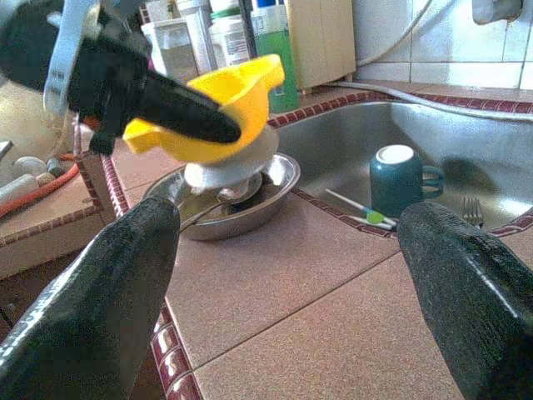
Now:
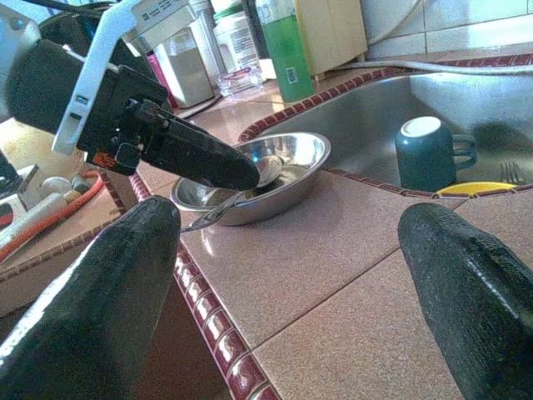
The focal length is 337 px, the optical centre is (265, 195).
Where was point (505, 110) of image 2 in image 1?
[472, 149]
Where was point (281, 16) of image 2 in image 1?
[274, 29]
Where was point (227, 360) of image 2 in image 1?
[170, 376]
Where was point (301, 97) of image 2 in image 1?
[286, 109]
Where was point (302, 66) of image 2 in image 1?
[290, 79]
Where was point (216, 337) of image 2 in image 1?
[164, 352]
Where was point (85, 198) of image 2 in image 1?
[58, 183]
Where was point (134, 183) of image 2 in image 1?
[109, 178]
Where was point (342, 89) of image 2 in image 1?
[326, 107]
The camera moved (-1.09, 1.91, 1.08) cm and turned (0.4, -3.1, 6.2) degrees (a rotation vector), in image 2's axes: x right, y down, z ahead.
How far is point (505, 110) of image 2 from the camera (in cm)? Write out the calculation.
In image 1: (472, 149)
Lens distortion: small
Corrected for the turn = (472, 149) rotated by (-0.4, 3.1, -6.2) degrees = (491, 126)
Disparity in y = 126 - 110 = 16 px
Pixels from centre = 126 - 195 = -69 px
Depth = (focal length * move down - pixels from centre * move ahead) / disparity = (337 * 1.91 - (-69) * 1.08) / 16 = (643.67 - (-74.52)) / 16 = 718.19 / 16 = 44.9 cm
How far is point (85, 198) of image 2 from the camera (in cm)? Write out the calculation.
In image 1: (58, 183)
Lens distortion: small
Corrected for the turn = (58, 183) rotated by (-0.4, 3.1, -6.2) degrees = (82, 206)
Disparity in y = 206 - 198 = 8 px, too small to triangulate
Depth: about 78.9 cm
